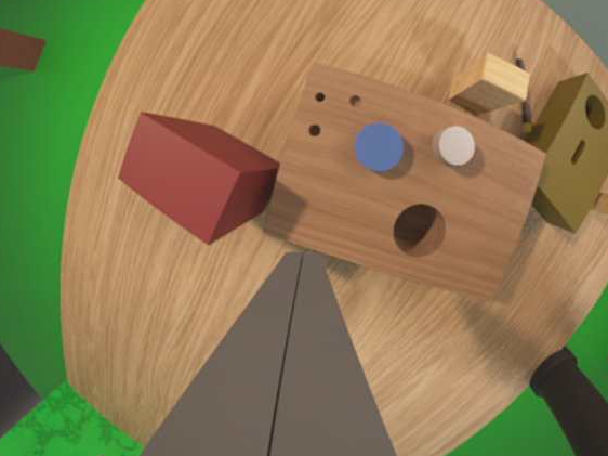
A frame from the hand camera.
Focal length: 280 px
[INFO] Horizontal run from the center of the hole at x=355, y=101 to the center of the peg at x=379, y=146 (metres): 0.038
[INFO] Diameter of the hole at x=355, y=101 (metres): 0.009
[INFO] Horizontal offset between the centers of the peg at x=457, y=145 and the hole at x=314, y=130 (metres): 0.100
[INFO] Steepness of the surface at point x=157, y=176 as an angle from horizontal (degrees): 0
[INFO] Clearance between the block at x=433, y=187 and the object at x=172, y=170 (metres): 0.011
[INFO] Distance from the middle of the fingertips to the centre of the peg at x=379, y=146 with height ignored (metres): 0.065
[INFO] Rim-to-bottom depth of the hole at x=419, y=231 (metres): 0.047
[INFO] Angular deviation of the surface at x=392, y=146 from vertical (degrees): 90
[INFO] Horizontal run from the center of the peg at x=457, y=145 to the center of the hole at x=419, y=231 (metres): 0.067
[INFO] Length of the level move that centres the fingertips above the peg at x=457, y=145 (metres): 0.107
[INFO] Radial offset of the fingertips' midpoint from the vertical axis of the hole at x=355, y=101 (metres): 0.089
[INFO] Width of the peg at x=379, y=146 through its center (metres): 0.033
